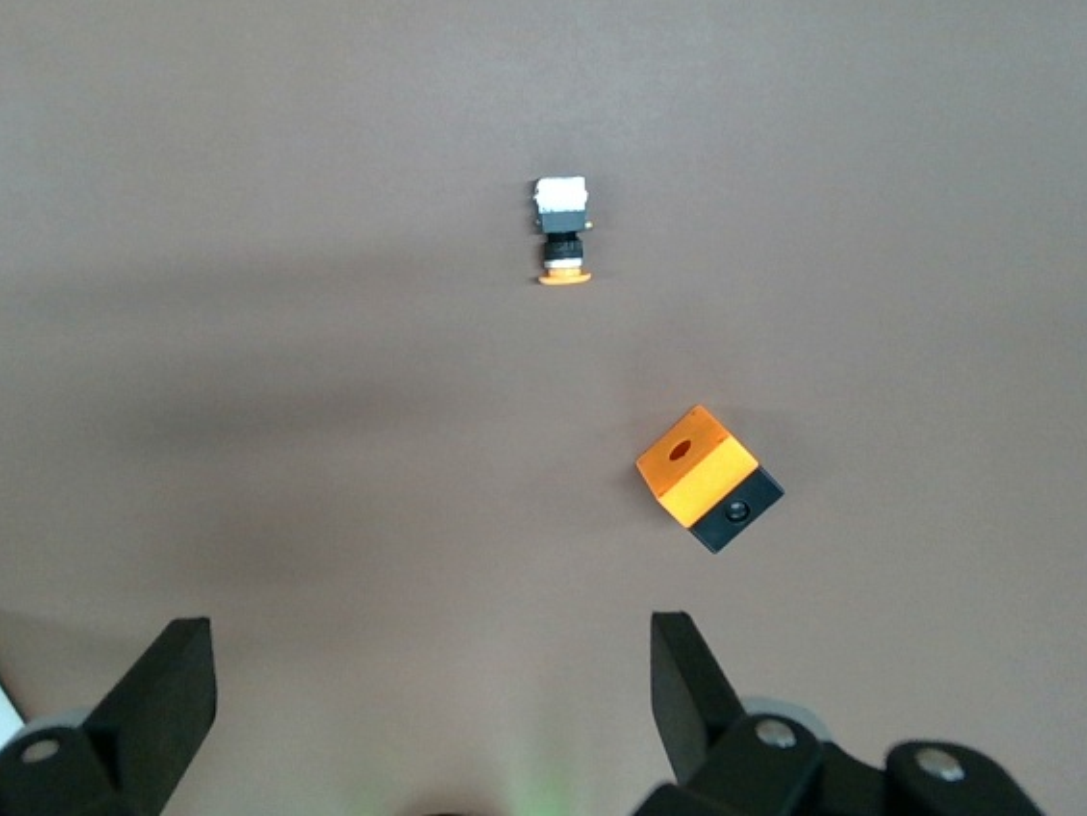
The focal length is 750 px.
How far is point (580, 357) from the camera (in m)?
0.585
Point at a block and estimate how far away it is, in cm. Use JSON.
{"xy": [701, 474], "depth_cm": 53.2}
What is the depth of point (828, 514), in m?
0.625
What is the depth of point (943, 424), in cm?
60.7
